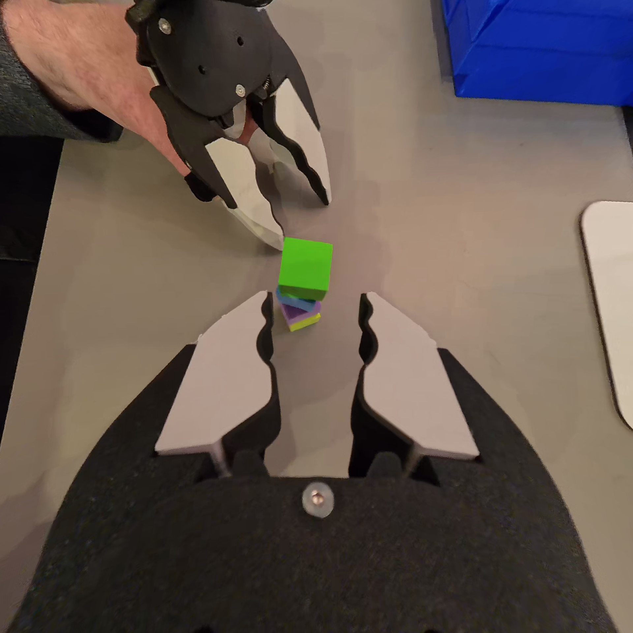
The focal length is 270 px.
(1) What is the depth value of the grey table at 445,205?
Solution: It's about 0.261 m away.
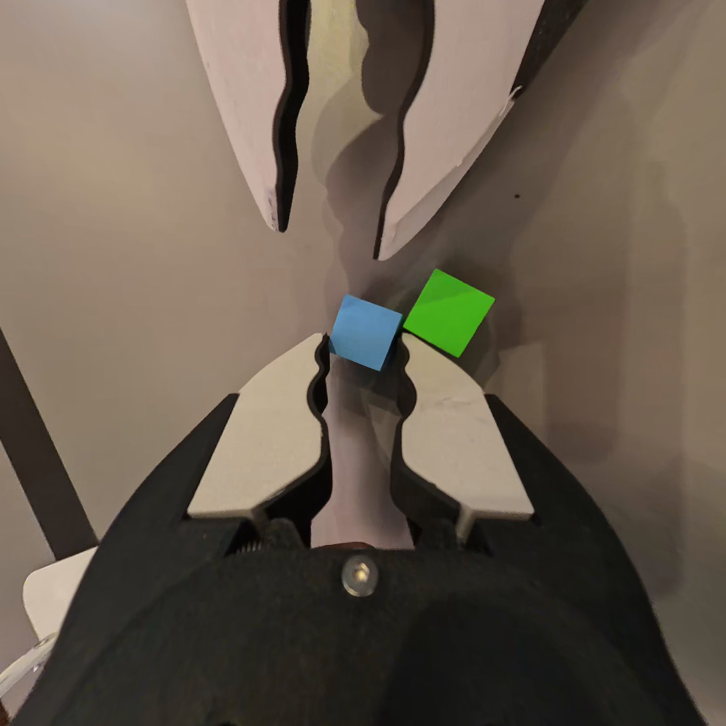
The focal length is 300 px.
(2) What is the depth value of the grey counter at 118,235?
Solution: It's about 0.175 m away.
